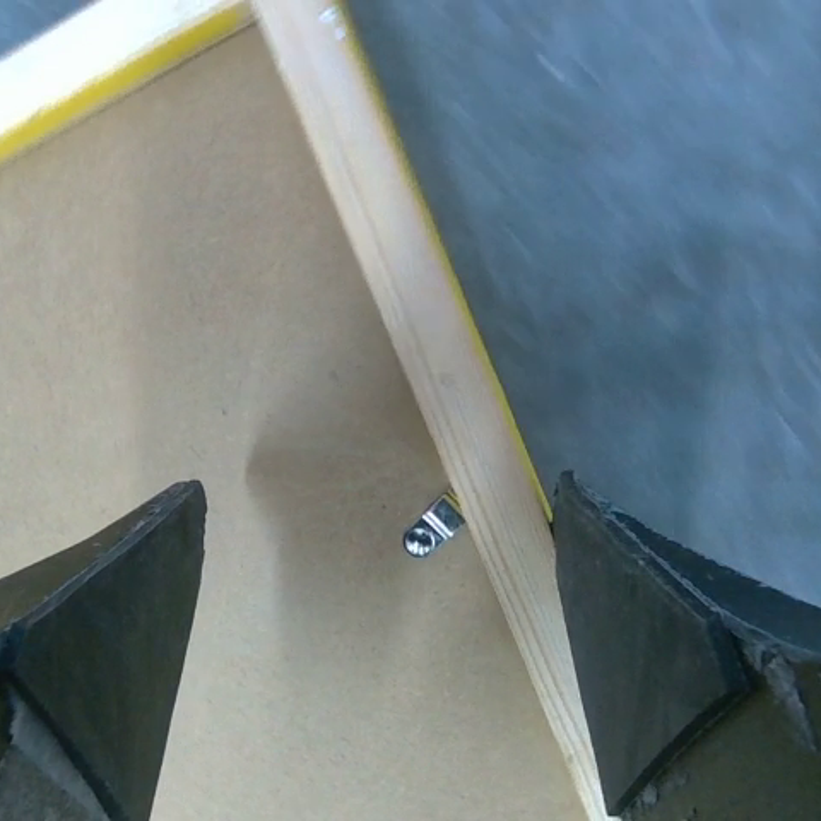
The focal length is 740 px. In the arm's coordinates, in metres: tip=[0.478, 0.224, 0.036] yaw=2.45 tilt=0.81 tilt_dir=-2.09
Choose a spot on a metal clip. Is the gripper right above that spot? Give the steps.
Metal clip: pixel (438, 522)
Going straight down, the gripper lands at: (392, 477)
Gap right in the image: about 0.010 m
Gap up in the image: about -0.010 m
Image right, in the arm's axes = (cos(yaw), sin(yaw)) = (cos(2.45), sin(2.45)) = (-0.770, 0.638)
Image up, in the arm's axes = (-sin(yaw), cos(yaw)) = (-0.638, -0.770)
Move = gap right * image right + gap up * image up = 0.010 * (-0.770, 0.638) + (-0.010) * (-0.638, -0.770) = (-0.001, 0.014) m
New position = tip + move = (0.478, 0.224) + (-0.001, 0.014) = (0.477, 0.238) m
Length of the move = sqrt((-0.001)^2 + 0.014^2) = 0.014 m
Lined up (within 0.02 m)? 0.014 < 0.02, so yes
